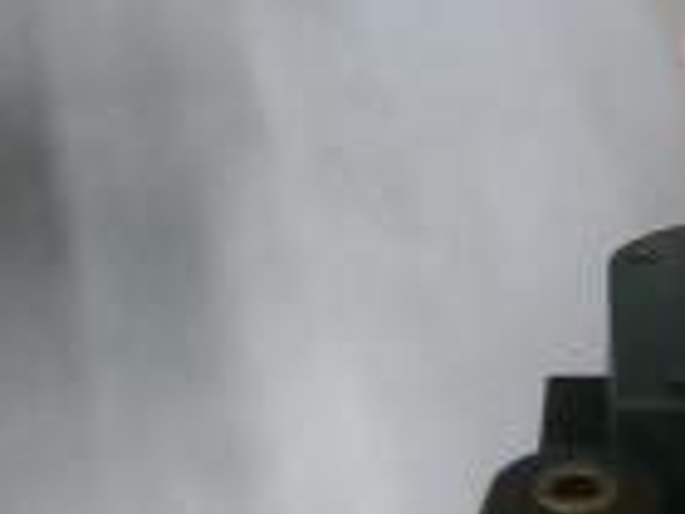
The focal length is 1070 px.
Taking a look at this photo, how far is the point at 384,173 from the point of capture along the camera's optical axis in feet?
0.95

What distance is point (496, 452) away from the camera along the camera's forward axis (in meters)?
0.25

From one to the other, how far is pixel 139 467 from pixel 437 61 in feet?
0.44

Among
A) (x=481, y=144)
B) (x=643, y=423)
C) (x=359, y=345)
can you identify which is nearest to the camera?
(x=643, y=423)

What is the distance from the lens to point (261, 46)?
0.31 meters

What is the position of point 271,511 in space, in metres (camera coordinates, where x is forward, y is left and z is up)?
(0.254, 0.015, -0.058)

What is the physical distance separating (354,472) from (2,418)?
82 millimetres

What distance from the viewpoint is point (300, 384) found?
266 mm

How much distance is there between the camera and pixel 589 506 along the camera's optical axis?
0.07 m

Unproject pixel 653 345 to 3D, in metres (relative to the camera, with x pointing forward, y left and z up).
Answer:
(0.086, -0.026, -0.007)

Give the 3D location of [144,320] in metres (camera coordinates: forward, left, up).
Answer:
(0.278, 0.046, -0.016)

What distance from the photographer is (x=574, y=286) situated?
0.883 feet

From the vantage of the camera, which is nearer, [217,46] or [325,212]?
[325,212]

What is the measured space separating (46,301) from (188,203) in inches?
1.61

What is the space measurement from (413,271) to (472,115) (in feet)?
0.16

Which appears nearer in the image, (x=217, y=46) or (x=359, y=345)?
(x=359, y=345)

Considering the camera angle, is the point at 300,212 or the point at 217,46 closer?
the point at 300,212

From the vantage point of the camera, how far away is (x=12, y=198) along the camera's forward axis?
0.30m

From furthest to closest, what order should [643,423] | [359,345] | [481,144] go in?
[481,144]
[359,345]
[643,423]

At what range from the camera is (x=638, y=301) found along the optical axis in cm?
9.6

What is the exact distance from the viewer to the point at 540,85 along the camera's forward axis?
296 millimetres

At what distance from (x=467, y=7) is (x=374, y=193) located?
66mm
